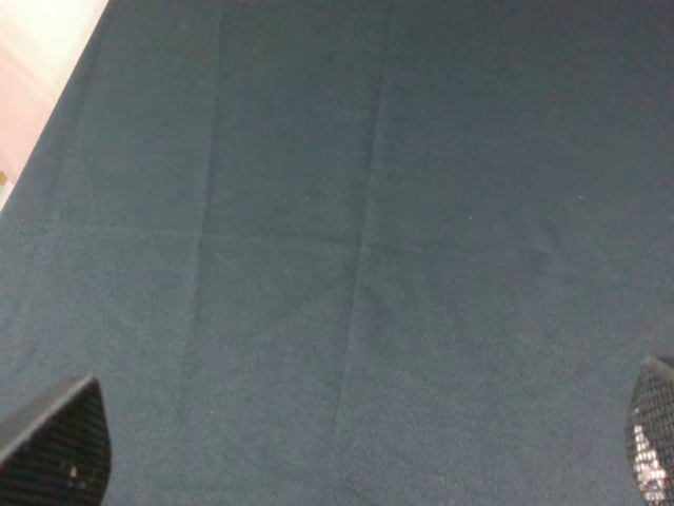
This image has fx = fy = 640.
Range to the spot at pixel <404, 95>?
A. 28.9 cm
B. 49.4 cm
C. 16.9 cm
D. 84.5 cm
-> B
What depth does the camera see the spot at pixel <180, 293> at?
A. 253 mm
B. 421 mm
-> B
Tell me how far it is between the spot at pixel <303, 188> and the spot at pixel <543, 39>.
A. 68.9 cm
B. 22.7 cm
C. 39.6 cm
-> B
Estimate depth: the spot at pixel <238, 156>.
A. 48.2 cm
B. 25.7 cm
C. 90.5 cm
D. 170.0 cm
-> A
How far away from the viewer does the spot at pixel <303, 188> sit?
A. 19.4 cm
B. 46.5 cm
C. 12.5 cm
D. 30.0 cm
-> B
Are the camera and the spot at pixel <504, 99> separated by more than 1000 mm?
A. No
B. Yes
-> A
